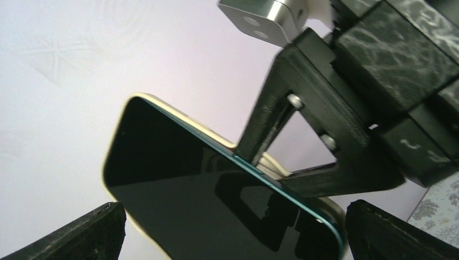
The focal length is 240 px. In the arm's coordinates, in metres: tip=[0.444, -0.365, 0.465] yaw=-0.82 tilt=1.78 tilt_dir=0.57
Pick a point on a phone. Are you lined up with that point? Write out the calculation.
Phone: at (211, 208)
Spot straight below the gripper: (275, 256)
Gap right in the picture ≈ -0.016 m
Gap up in the picture ≈ 0.023 m
Picture right, in the arm's axes = (cos(yaw), sin(yaw)) = (cos(-0.82), sin(-0.82)) = (0.682, -0.731)
Picture up, in the arm's axes = (-sin(yaw), cos(yaw)) = (0.731, 0.682)
Move = gap right * picture right + gap up * picture up = -0.016 * (0.682, -0.731) + 0.023 * (0.731, 0.682) = (0.006, 0.027) m
Goal = tip + move = (0.444, -0.365) + (0.006, 0.027) = (0.450, -0.338) m
Distance to move = sqrt(0.006^2 + 0.027^2) = 0.028 m
Lined up (within 0.02 m)? 0.028 >= 0.02, so no
